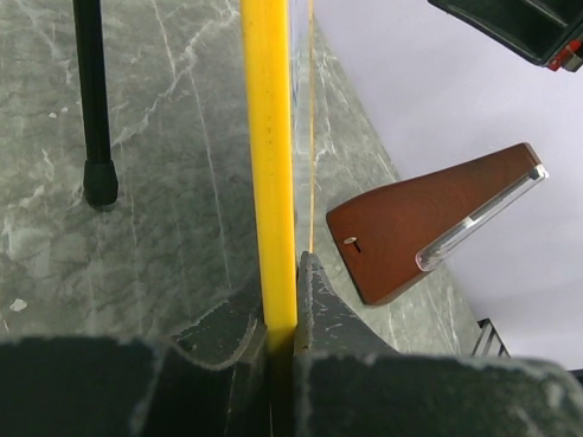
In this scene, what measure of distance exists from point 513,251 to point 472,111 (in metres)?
0.221

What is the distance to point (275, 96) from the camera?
0.070m

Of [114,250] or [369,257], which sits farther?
[369,257]

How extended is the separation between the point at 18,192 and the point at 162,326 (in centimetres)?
10.7

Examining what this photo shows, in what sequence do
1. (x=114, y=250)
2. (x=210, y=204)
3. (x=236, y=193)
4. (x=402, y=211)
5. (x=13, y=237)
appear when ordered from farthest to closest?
(x=402, y=211), (x=236, y=193), (x=210, y=204), (x=114, y=250), (x=13, y=237)

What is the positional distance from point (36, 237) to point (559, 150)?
0.650 meters

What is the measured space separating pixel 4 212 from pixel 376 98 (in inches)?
24.47

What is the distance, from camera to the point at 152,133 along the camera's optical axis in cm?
34.4

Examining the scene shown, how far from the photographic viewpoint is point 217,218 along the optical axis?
35.7cm

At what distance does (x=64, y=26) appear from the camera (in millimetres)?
323

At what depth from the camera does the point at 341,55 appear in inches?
30.37

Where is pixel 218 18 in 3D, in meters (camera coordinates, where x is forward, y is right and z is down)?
(0.498, -0.078, -0.217)

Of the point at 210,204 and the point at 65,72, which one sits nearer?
the point at 65,72

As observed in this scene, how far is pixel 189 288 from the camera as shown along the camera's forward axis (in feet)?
1.003

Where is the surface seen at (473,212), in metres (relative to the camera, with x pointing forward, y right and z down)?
(0.405, 0.162, -0.005)

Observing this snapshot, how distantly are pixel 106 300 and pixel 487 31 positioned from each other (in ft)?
0.837

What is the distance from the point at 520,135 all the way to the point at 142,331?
1.964ft

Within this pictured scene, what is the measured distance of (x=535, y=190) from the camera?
65.8cm

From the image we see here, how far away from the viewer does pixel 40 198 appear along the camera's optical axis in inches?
10.07

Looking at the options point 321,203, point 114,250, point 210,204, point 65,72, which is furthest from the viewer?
point 321,203

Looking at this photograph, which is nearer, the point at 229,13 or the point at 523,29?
the point at 523,29

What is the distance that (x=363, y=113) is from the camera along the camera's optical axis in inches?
28.36

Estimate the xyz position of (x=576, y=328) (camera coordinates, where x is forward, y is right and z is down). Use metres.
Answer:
(0.663, 0.420, 0.163)
